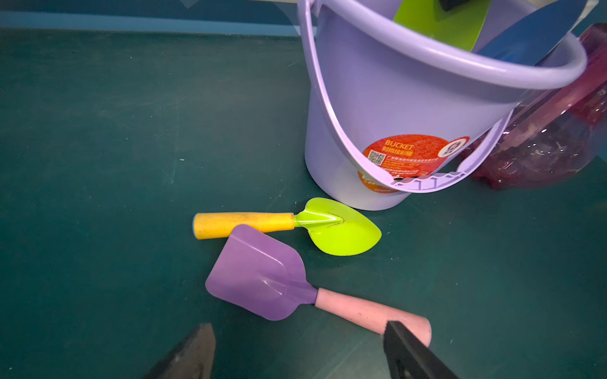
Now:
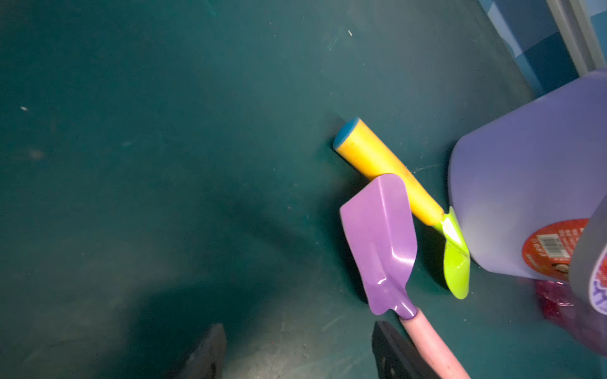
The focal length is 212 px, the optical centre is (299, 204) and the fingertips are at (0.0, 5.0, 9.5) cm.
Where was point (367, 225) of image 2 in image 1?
[244, 267]
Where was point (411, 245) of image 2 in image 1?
[289, 251]
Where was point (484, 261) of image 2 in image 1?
[373, 206]
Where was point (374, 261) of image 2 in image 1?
[268, 282]
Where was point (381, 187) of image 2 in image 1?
[235, 237]
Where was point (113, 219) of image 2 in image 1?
out of view
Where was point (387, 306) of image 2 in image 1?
[295, 305]
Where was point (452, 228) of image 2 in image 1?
[315, 214]
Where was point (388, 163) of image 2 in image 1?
[229, 222]
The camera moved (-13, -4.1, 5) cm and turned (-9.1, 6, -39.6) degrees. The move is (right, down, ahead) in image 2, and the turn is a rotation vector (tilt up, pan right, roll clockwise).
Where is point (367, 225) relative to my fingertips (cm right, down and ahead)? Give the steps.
Match in image 1: (244, 267)
Lens distortion: small
Without the rotation = (244, 267) rotated by (9.1, -6, 39.6) degrees = (205, 179)
Parallax in x = 205 - 367 = -162 px
Pixels from centre = 205 - 299 = -94 px
Depth = (focal length * move right - pixels from centre * move ahead) / parallax = (212 * (-13) - (-94) * 5) / (-162) = (-2756 - (-470)) / (-162) = -2286 / (-162) = 14.1 cm
Right of the camera = (x - centre x) * depth / focal length = (367 - 299) * 14.1 / 212 = 4.5 cm
Down from the camera = (y - centre y) * depth / focal length = (225 - 204) * 14.1 / 212 = 1.4 cm
From the fingertips = (right, down, depth) - fingertips = (4.5, 1.4, 14.1) - (0.0, 5.0, 9.5) = (4.5, -3.6, 4.6) cm
If I closed now, would that point be between the fingertips? no
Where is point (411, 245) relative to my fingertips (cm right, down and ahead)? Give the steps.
Match in image 1: (289, 251)
Lens distortion: small
Without the rotation = (289, 251) rotated by (9.1, -6, 39.6) degrees = (252, 195)
Parallax in x = 252 - 411 = -159 px
Pixels from centre = 252 - 299 = -47 px
Depth = (focal length * move right - pixels from centre * move ahead) / parallax = (212 * (-13) - (-47) * 5) / (-159) = (-2756 - (-235)) / (-159) = -2521 / (-159) = 15.9 cm
Right of the camera: about 8.5 cm
Down from the camera: about 2.8 cm
From the fingertips = (right, down, depth) - fingertips = (8.5, 2.8, 15.9) - (0.0, 5.0, 9.5) = (8.5, -2.2, 6.4) cm
If I closed now, would that point be between the fingertips? no
